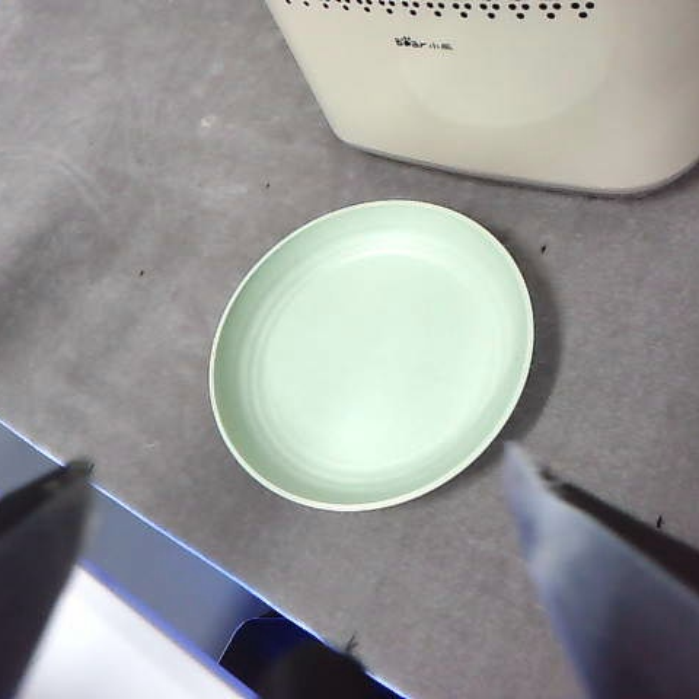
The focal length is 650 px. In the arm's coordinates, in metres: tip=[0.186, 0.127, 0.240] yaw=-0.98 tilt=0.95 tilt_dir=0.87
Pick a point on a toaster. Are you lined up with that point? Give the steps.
Toaster: pixel (603, 95)
Going straight down, the gripper lands at: (471, 627)
Error right in the picture ≈ 0.103 m
Error up in the picture ≈ 0.215 m
Picture right, in the arm's axes = (cos(yaw), sin(yaw)) = (cos(-0.98), sin(-0.98)) = (0.557, -0.830)
Picture up, in the arm's axes = (-sin(yaw), cos(yaw)) = (0.830, 0.557)
Move = error right × picture right + error up × picture up = 0.103 × (0.557, -0.830) + 0.215 × (0.830, 0.557) = (0.236, 0.034) m
Goal = tip + move = (0.186, 0.127) + (0.236, 0.034) = (0.422, 0.161) m
Distance to move = √(0.236² + 0.034²) = 0.238 m
Lined up (within 0.02 m)? 0.238 ≥ 0.02, so no
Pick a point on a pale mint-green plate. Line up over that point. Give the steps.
Pale mint-green plate: pixel (373, 342)
Going straight down, the gripper lands at: (471, 627)
Error right in the picture ≈ -0.037 m
Error up in the picture ≈ 0.163 m
Picture right, in the arm's axes = (cos(yaw), sin(yaw)) = (cos(-0.98), sin(-0.98)) = (0.557, -0.830)
Picture up, in the arm's axes = (-sin(yaw), cos(yaw)) = (0.830, 0.557)
Move = error right × picture right + error up × picture up = -0.037 × (0.557, -0.830) + 0.163 × (0.830, 0.557) = (0.115, 0.122) m
Goal = tip + move = (0.186, 0.127) + (0.115, 0.122) = (0.301, 0.249) m
Distance to move = √(0.115² + 0.122²) = 0.168 m
Lined up to begin with (within 0.02 m)? 0.168 ≥ 0.02, so no
